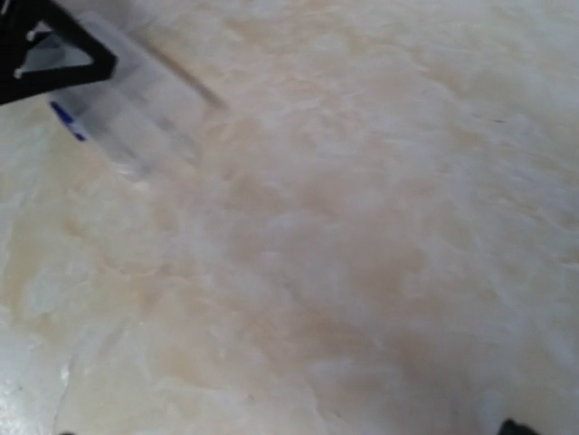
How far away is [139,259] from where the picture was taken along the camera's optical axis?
0.814 ft

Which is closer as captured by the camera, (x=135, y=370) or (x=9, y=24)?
(x=9, y=24)

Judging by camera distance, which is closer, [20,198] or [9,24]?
[9,24]

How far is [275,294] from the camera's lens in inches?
9.52

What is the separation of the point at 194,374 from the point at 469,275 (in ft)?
0.520

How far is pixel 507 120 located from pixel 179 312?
0.240 metres

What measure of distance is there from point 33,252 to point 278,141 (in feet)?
0.523

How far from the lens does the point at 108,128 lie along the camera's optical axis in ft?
0.922

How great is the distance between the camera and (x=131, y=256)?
24.9 centimetres

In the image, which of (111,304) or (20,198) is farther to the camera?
(20,198)

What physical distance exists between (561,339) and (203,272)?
0.671 ft

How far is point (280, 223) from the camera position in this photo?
0.845 ft

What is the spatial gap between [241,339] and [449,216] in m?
0.137

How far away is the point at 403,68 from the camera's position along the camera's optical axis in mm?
302

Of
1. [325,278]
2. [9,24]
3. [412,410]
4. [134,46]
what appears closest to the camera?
[9,24]

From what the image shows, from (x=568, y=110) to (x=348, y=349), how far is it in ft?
0.757

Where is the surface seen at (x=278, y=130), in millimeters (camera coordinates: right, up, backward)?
(-4, 54, -281)

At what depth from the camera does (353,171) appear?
271mm

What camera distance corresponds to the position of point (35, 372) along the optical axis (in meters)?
0.222

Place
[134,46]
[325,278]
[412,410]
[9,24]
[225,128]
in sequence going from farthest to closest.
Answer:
[134,46]
[225,128]
[325,278]
[412,410]
[9,24]

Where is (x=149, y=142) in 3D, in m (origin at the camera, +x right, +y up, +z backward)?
(-0.084, 0.046, -0.277)

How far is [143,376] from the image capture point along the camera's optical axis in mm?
224

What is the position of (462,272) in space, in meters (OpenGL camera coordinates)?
(0.099, -0.030, -0.248)
